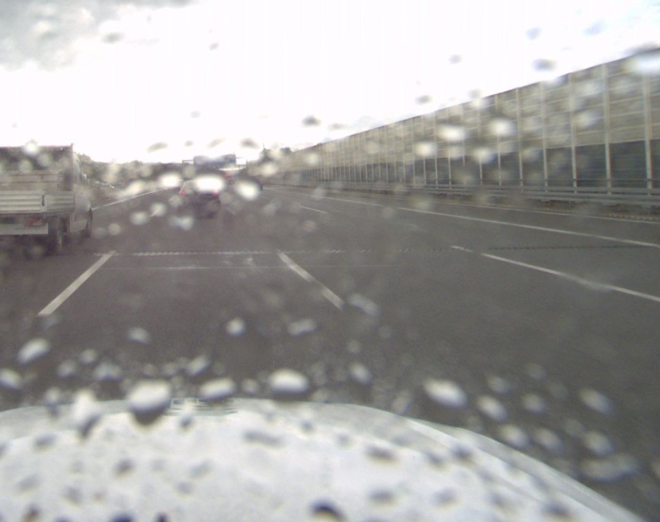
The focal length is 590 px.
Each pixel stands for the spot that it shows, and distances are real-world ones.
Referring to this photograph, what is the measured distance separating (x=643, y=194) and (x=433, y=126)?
804 inches

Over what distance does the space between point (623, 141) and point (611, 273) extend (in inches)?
667

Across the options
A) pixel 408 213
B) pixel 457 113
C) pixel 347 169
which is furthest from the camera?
pixel 347 169

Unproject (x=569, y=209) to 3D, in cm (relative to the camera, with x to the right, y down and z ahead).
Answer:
(842, -210, 2504)

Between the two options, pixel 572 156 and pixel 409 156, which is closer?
pixel 572 156

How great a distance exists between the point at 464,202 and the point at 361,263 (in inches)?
848

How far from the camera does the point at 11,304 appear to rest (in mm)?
6772

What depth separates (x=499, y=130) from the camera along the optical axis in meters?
33.1

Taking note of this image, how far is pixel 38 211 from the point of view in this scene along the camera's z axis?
9024 millimetres

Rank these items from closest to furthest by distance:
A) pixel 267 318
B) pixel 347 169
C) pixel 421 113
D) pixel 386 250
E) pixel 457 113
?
pixel 267 318, pixel 386 250, pixel 457 113, pixel 421 113, pixel 347 169

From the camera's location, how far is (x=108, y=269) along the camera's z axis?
953 centimetres

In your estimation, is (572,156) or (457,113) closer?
(572,156)

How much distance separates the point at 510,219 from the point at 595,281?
37.1 feet

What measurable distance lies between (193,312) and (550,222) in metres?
14.8

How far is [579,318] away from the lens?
704 cm

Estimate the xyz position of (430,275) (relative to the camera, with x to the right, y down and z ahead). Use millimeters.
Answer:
(1318, 164, 9457)

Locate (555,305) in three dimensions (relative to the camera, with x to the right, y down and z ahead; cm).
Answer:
(237, 42, 767)

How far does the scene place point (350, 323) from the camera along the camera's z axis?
6.59 metres

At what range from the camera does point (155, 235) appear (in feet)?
49.9

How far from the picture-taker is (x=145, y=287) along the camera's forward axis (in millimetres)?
8086

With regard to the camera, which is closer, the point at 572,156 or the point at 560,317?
the point at 560,317

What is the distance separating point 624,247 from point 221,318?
949 centimetres

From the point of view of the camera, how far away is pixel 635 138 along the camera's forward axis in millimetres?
24315
